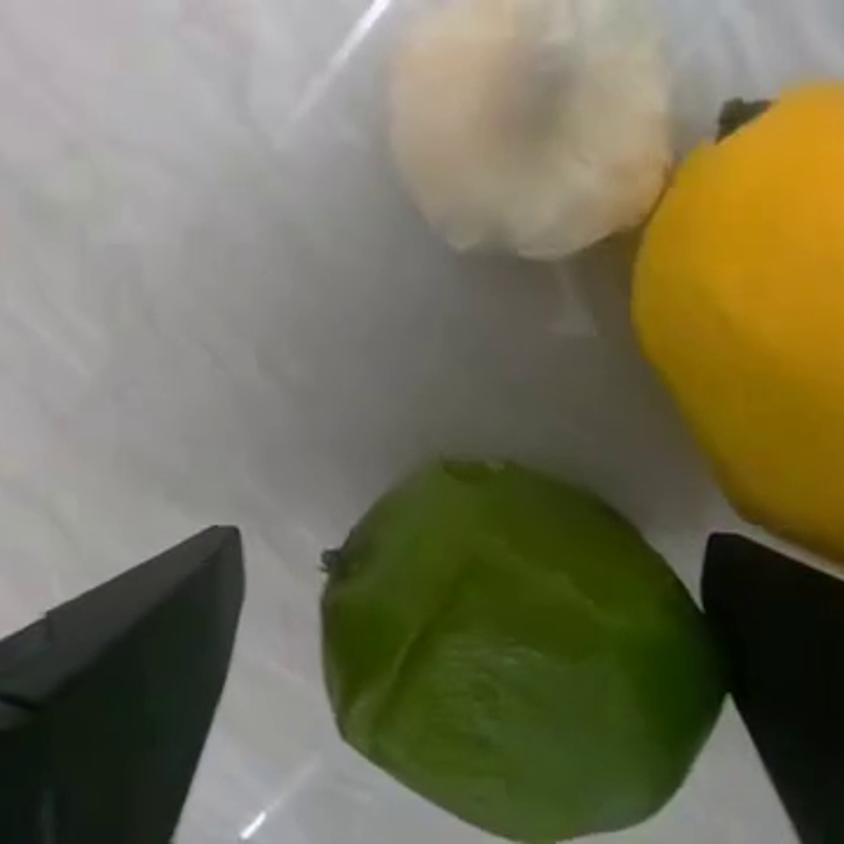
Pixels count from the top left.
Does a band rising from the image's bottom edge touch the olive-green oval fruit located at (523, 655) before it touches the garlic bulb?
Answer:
yes
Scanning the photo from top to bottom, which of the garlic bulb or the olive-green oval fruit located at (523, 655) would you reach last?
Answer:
the olive-green oval fruit
